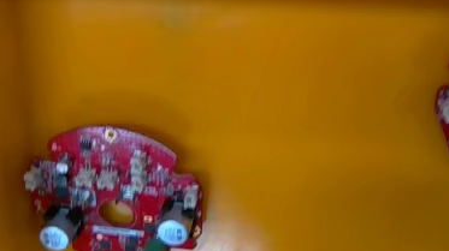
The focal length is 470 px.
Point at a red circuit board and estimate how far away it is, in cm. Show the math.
Pixel: (99, 167)
Edge pixels: (31, 195), (201, 195)
Size in pixels = 201 - 31 = 170 px
Actual size ≈ 9.1 cm
Distance = focal length × actual size / size in pixels = 470 × 9.1 / 170 = 25.2 cm
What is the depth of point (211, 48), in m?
0.231
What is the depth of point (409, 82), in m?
0.232
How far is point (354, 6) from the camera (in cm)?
22.2
